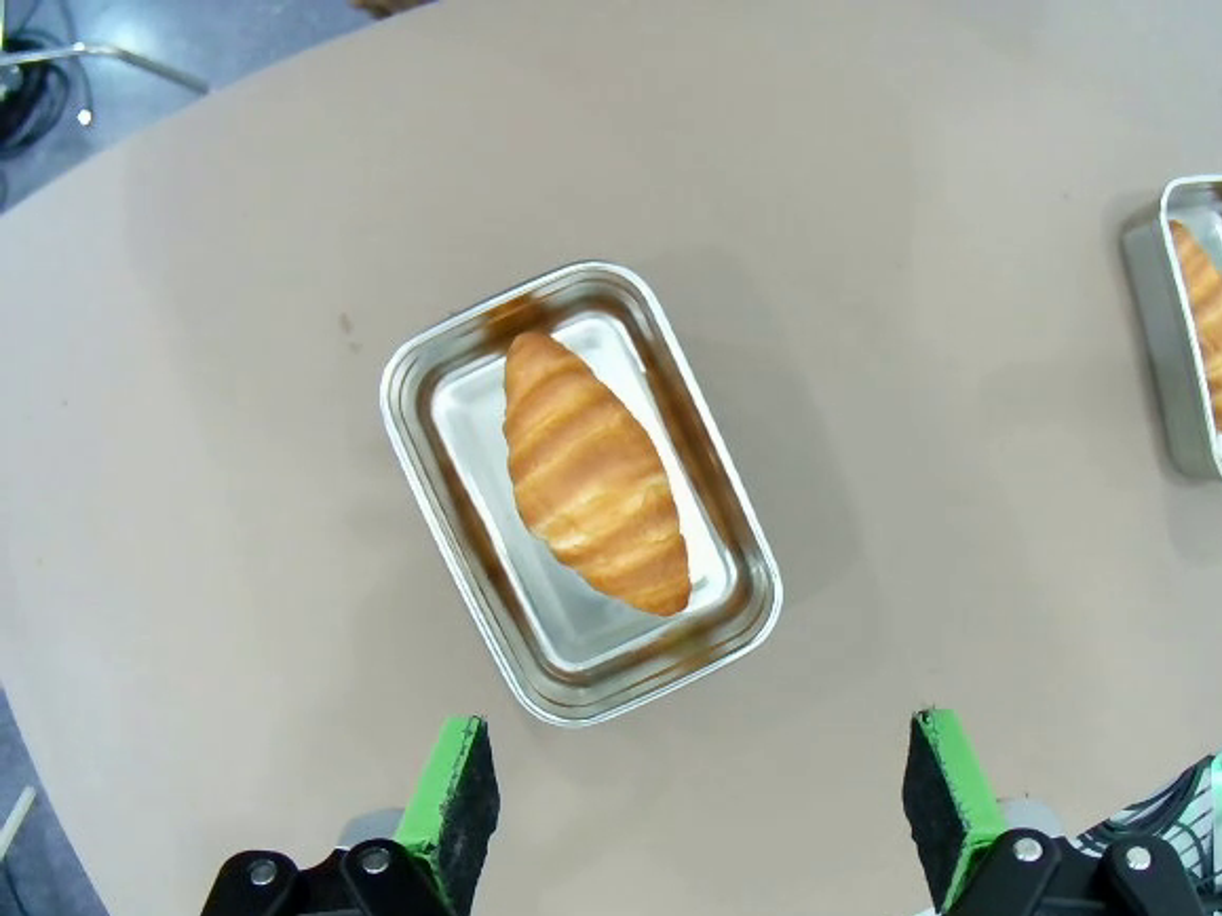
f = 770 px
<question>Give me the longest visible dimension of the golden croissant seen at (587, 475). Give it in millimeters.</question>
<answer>About 124 mm, I think.</answer>
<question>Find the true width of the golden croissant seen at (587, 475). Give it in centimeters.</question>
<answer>roughly 6 cm</answer>
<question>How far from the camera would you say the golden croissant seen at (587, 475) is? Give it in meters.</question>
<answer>I'd estimate 0.33 m.</answer>
